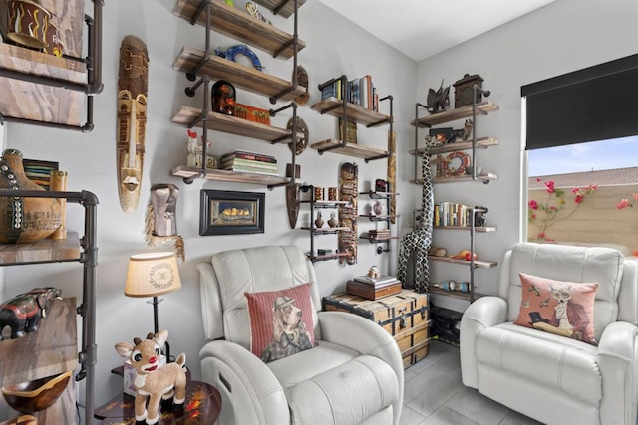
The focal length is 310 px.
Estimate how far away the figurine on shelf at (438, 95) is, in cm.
317.8
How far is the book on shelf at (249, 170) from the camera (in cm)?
193.7
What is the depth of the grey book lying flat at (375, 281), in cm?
263.3
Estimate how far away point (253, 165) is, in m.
1.950
